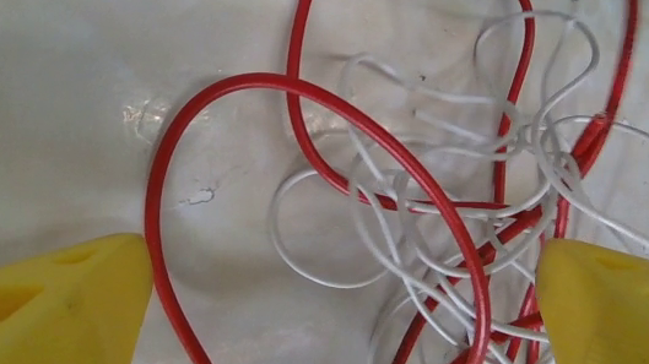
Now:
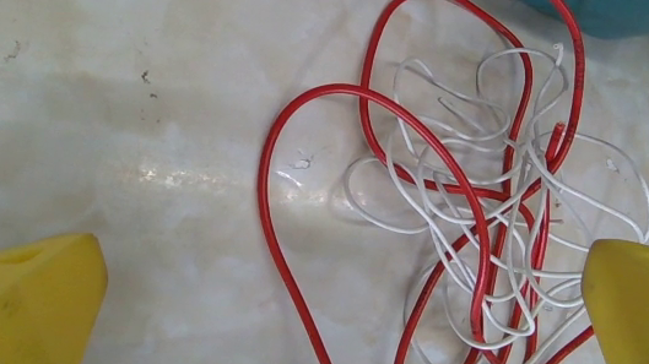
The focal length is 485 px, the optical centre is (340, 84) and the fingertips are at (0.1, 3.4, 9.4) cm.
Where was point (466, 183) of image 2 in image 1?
[457, 220]
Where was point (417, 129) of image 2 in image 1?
[380, 140]
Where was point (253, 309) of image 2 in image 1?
out of view
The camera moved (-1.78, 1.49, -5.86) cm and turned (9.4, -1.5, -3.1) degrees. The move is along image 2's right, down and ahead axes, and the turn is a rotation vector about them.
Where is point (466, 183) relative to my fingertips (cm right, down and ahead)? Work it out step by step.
Match in image 1: (457, 220)
Lens distortion: small
Without the rotation = (457, 220) rotated by (-9.4, 1.5, 3.1) degrees = (468, 319)
Disparity in y = 319 - 183 = 136 px
Pixels from centre = 319 - 84 = 235 px
Depth = (focal length * move down - pixels from centre * move ahead) / disparity = (485 * 1.49 - 235 * (-5.86)) / 136 = (722.65 - (-1377.1)) / 136 = 2099.75 / 136 = 15.4 cm
Right of the camera = (x - centre x) * depth / focal length = (466 - 340) * 15.4 / 485 = 4.0 cm
Down from the camera = (y - centre y) * depth / focal length = (183 - 84) * 15.4 / 485 = 3.1 cm
From the fingertips = (right, down, depth) - fingertips = (4.0, 3.1, 15.4) - (0.1, 3.4, 9.4) = (3.9, -0.3, 6.0) cm
Would closing now pinch that exact spot? no
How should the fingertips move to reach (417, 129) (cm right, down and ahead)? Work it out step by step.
Match in image 1: (380, 140)
Lens distortion: small
Without the rotation = (380, 140) rotated by (-9.4, 1.5, 3.1) degrees = (389, 226)
Disparity in y = 226 - 129 = 97 px
Pixels from centre = 226 - 84 = 142 px
Depth = (focal length * move down - pixels from centre * move ahead) / disparity = (485 * 1.49 - 142 * (-5.86)) / 97 = (722.65 - (-832.12)) / 97 = 1554.77 / 97 = 16.0 cm
Right of the camera = (x - centre x) * depth / focal length = (417 - 340) * 16.0 / 485 = 2.5 cm
Down from the camera = (y - centre y) * depth / focal length = (129 - 84) * 16.0 / 485 = 1.5 cm
From the fingertips = (right, down, depth) - fingertips = (2.5, 1.5, 16.0) - (0.1, 3.4, 9.4) = (2.4, -1.9, 6.6) cm
Would closing now pinch that exact spot? no
